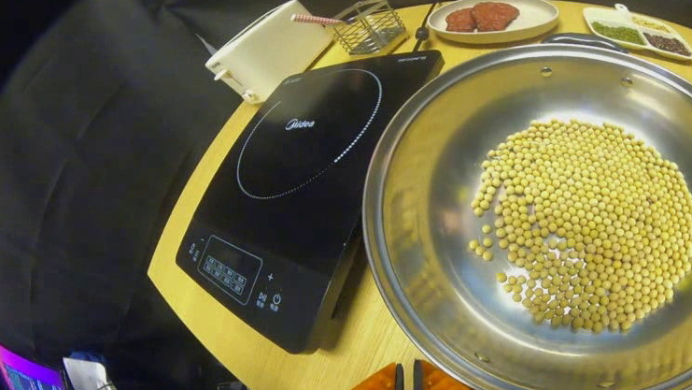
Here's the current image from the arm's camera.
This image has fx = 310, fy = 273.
<question>From the camera, how far is pixel [151, 310]? A rough figure will do. Answer in a sentence.</question>
<answer>Pixel [151, 310] is at a depth of 76 cm.</answer>
<question>Looking at this photo, what's the depth of pixel [230, 114]? A rough figure will do. Answer in a sentence.</question>
<answer>The depth of pixel [230, 114] is 82 cm.</answer>
<question>Along the camera's depth axis, how much farther is pixel [255, 249] than pixel [359, 379]? A rough figure will do. Answer in a sentence.</question>
<answer>From the viewpoint, pixel [255, 249] is farther than pixel [359, 379] by approximately 7 cm.</answer>
<question>6 cm: is pixel [604, 197] farther than that from the camera?</question>
<answer>yes</answer>
<question>Depth estimate for pixel [590, 190], please. A rough figure will do. Answer in a sentence.</question>
<answer>From where the picture was taken, pixel [590, 190] is about 16 cm away.</answer>
<question>Straight-line distance, pixel [590, 190] to pixel [151, 310]? A rough figure will do. Answer in a sentence.</question>
<answer>From pixel [590, 190] to pixel [151, 310] it is 109 cm.</answer>
